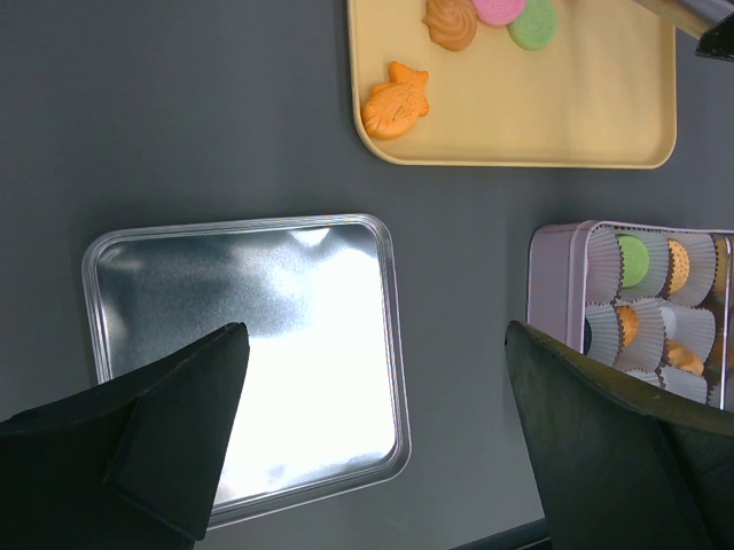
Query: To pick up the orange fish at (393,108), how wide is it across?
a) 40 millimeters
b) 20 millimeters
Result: a
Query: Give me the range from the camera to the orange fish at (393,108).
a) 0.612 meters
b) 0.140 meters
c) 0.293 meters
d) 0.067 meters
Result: c
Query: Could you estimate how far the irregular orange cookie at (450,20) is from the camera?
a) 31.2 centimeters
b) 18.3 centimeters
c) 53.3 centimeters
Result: a
